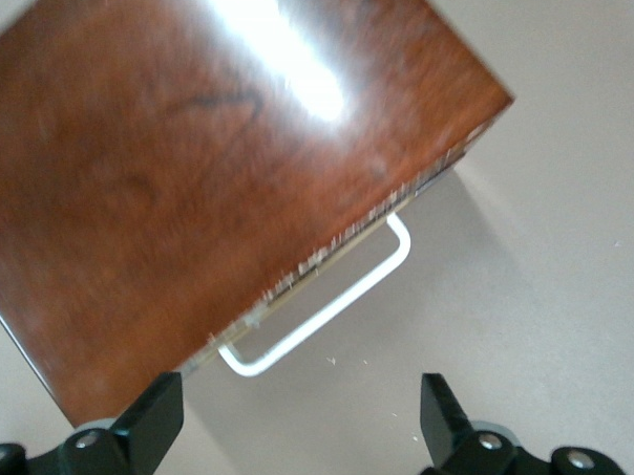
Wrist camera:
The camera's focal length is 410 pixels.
From the camera's point of view, which is nearer: the handle at (333,306) or the box at (197,163)? -> box
Give me the direct distance from the handle at (333,306) to the box at (197,163). Use cm. No need to be exact. Number only. -> 14
Camera distance of the surface at (625,127)? Use cm. No need to be exact. Number only. -> 41
How far does the camera sit from the surface at (284,187)? Use cm. No need to be exact. Number only. -> 25
